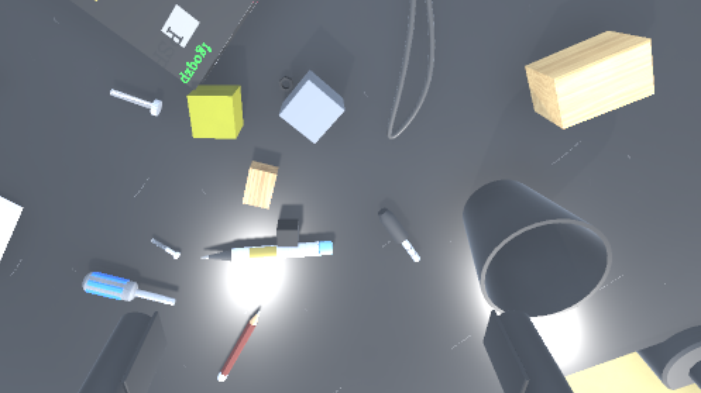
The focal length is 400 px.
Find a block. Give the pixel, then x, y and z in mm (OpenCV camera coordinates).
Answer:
[216, 111], at (-94, -59, 275)

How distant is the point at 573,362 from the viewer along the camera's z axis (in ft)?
1.54

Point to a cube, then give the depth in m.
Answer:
(312, 107), 0.277 m

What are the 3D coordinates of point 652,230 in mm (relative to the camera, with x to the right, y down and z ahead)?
(274, 31, 387)

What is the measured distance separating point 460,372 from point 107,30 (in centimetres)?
47.6

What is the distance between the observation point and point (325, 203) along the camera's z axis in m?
0.35

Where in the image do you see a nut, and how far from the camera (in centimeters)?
(289, 80), 29.4 centimeters

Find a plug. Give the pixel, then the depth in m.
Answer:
[397, 231], 0.355 m

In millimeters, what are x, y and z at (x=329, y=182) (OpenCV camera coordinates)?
(-19, -12, 342)

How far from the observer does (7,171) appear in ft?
1.04

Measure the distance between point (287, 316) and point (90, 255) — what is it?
19.7 cm

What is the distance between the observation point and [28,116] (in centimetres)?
29.7

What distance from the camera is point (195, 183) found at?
33.5cm

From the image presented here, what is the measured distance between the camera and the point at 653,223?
383 mm

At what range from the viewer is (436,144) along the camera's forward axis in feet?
1.09

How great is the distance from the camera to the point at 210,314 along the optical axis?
1.334ft

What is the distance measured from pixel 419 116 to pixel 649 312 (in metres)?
0.33

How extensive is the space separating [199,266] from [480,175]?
0.27 m

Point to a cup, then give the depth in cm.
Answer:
(536,255), 35.0 cm
